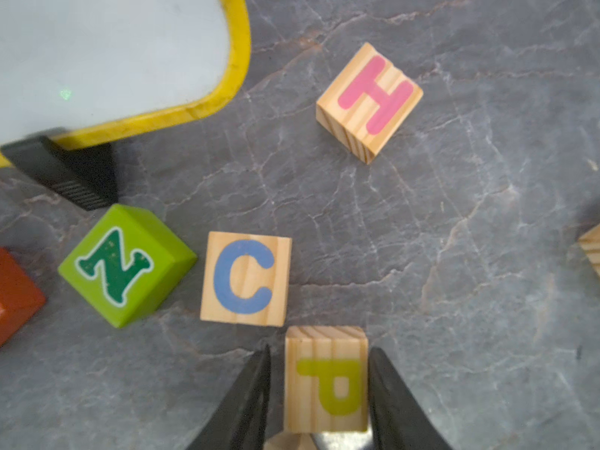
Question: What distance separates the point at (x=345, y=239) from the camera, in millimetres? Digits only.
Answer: 105

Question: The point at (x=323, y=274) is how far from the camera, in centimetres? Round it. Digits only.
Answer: 10

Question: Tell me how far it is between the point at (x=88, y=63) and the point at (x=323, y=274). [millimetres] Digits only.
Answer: 98

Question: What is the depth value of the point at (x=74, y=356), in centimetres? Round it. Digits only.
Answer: 11

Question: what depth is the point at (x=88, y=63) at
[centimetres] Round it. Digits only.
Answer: 7

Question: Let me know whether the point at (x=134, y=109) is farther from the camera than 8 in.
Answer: no

